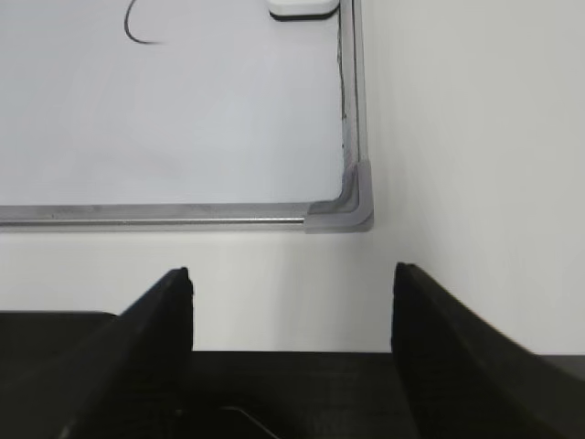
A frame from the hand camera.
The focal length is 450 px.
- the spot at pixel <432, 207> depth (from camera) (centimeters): 31.1
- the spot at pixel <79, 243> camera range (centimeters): 32.1
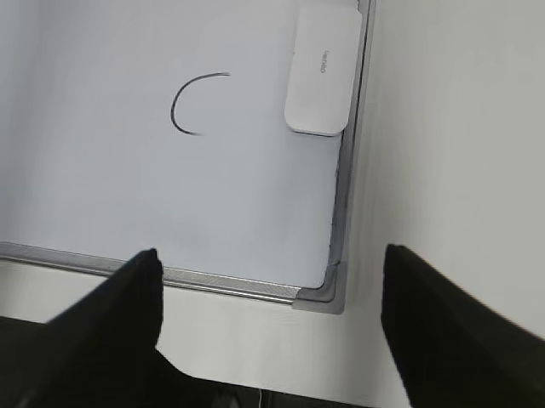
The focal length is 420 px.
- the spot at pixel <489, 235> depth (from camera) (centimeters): 39.6
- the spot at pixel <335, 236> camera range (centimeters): 39.7
